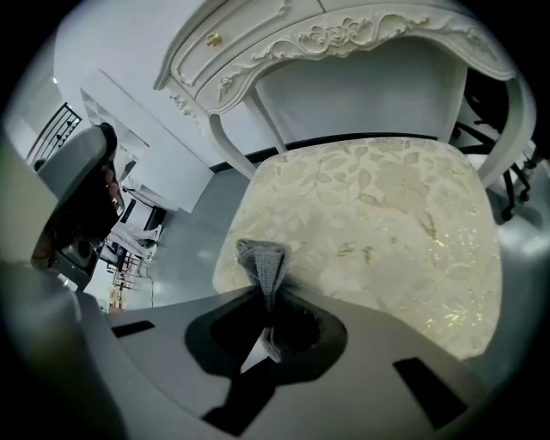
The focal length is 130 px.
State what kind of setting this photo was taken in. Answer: an indoor room with a grey floor
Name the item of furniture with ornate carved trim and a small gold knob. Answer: a white desk or dressing table
Need depth of point [271, 131] from the camera. Answer: 0.666 meters.
distance from camera to the seat @ [377, 215]? Answer: 0.095 meters.
Point [315, 217] or point [228, 176], which one's closer? Answer: Point [315, 217].
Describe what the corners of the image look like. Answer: dark, from fisheye vignetting
Check which of point [287, 155] and point [362, 209] is farther from the camera. Answer: Point [287, 155].
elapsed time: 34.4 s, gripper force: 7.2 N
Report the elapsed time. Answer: 34.4 s
